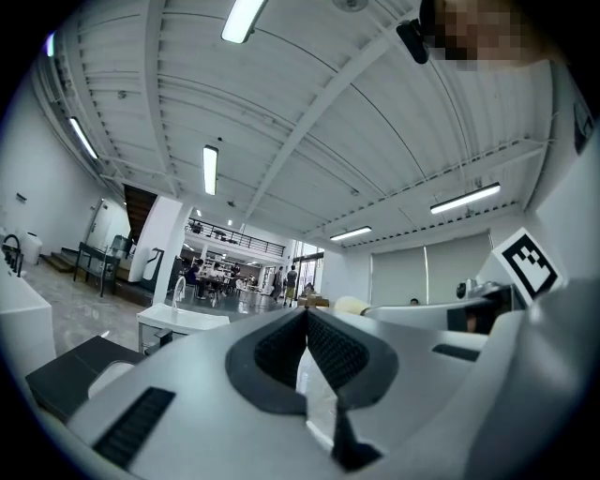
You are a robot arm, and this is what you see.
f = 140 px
(1) Out of the spot at pixel <242, 247> and the spot at pixel <197, 144>, which one is the farther away? Tell me briefly.
Solution: I'd go with the spot at pixel <242, 247>.
(2) Check which of the spot at pixel <303, 175> and the spot at pixel <379, 170> is farther from the camera. Tell me briefly.
Solution: The spot at pixel <303, 175> is further.
(3) From where the camera stands, is the spot at pixel <348, 258> or the spot at pixel <291, 166> closer? Tell me briefly.
Solution: The spot at pixel <291, 166>, I think.
(4) How far from the camera would you say the spot at pixel <215, 165> is? Tell me briefly.
Solution: About 5.3 ft from the camera.
(5) distance the spot at pixel <215, 165> and the spot at pixel <291, 166>
Tell me briefly.
Solution: Somewhere around 3.5 ft.
